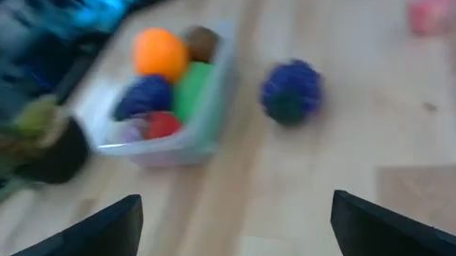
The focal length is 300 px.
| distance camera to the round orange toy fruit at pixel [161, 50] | 28 centimetres. |
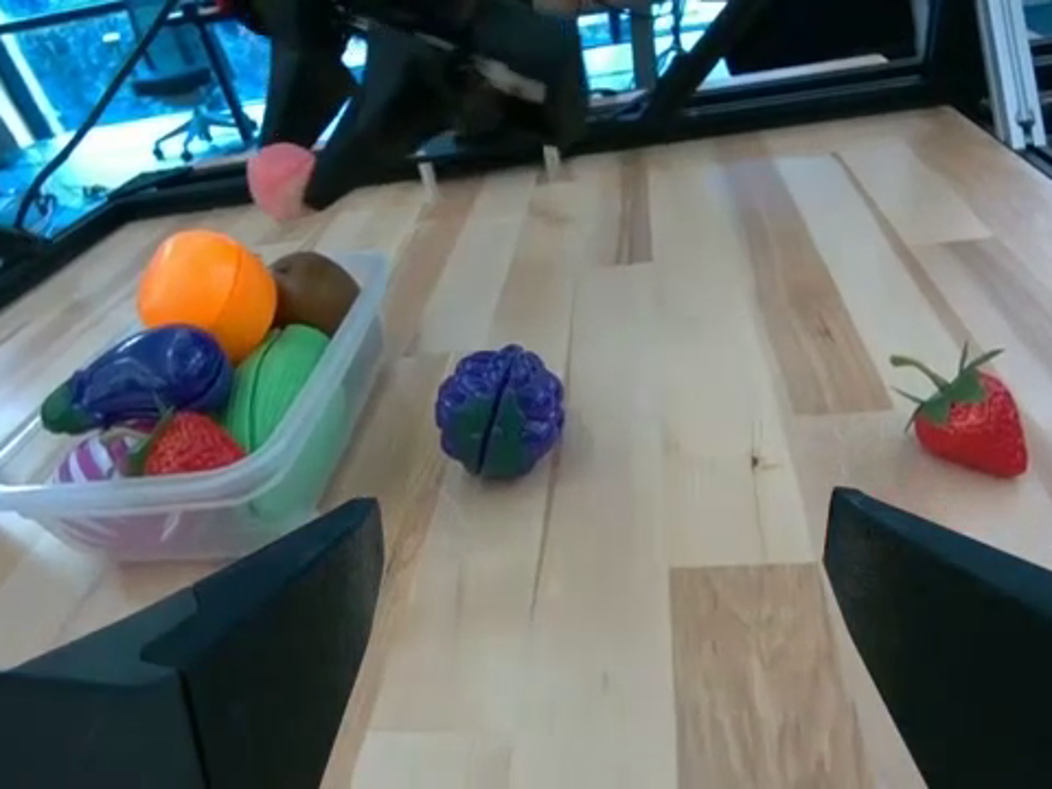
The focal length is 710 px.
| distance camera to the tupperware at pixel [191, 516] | 25 centimetres. |
